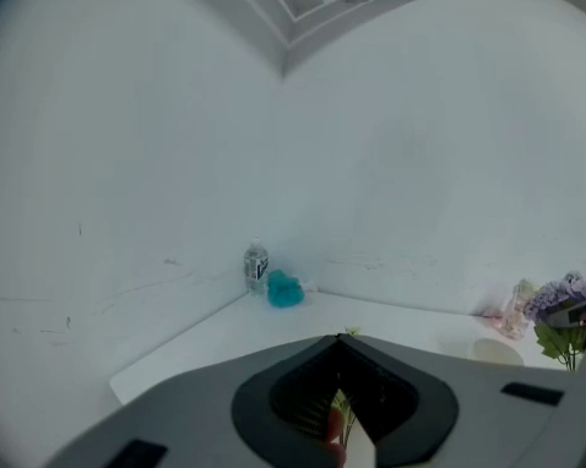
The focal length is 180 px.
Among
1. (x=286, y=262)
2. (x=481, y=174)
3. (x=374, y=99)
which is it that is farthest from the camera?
(x=286, y=262)

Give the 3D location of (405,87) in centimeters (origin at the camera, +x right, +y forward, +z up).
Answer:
(33.5, 43.6, 48.6)

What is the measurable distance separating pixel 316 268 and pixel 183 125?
0.574 metres

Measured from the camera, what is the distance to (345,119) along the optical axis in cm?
54.4

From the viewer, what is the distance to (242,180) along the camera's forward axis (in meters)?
0.560

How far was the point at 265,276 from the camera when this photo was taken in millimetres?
616

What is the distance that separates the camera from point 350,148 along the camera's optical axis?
1.804 feet

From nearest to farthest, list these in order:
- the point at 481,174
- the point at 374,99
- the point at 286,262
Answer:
the point at 481,174 → the point at 374,99 → the point at 286,262

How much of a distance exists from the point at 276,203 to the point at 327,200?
0.653 ft

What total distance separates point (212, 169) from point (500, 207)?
2.762 feet

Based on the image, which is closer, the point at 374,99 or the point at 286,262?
the point at 374,99

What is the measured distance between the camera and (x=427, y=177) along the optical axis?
0.450 m

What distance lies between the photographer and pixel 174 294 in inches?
15.74

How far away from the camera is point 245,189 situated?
58.0 centimetres

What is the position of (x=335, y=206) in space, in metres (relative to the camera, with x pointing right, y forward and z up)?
(0.138, 0.596, 0.092)

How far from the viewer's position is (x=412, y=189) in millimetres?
476

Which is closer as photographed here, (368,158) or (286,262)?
(368,158)

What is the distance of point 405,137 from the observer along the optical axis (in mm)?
465

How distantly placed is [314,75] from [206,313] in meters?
0.863

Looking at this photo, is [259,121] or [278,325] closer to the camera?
[278,325]

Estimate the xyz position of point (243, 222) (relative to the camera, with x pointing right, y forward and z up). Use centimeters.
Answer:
(-15.6, 58.9, 3.7)

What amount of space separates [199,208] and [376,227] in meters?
0.505

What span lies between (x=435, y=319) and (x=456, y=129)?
605mm
